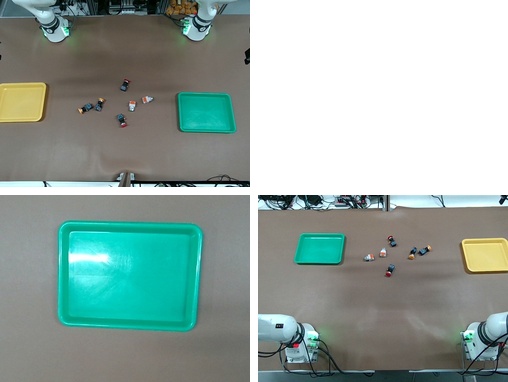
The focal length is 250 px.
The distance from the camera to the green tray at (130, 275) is 62.5 cm.
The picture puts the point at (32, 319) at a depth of 63.6 cm.
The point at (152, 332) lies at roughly 63.0 cm from the camera.
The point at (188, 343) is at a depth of 62.9 cm.
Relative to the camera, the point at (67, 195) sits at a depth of 62.2 cm.
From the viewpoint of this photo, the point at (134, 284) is 62.5 cm away.
